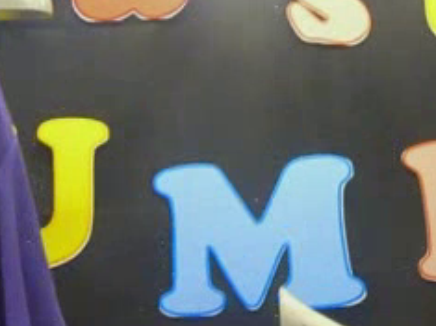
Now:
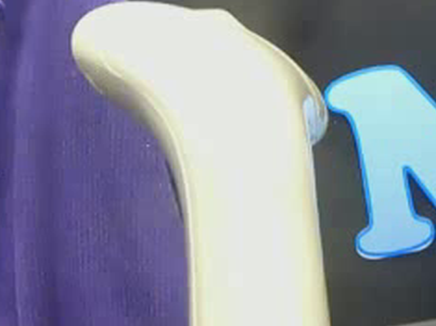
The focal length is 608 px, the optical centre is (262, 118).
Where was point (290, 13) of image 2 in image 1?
[140, 109]
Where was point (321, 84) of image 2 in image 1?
[151, 171]
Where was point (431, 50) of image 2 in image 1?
[247, 157]
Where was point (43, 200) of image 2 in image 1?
out of view
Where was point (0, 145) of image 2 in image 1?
out of view
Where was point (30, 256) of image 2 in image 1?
out of view
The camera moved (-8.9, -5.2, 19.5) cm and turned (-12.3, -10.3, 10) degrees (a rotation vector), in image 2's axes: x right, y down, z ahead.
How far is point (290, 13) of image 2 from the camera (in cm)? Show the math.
In image 1: (140, 109)
Lens distortion: too large to triangulate
Depth ≈ 87.0 cm
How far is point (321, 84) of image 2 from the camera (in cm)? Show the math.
In image 1: (151, 171)
Lens distortion: too large to triangulate
Depth ≈ 85.4 cm
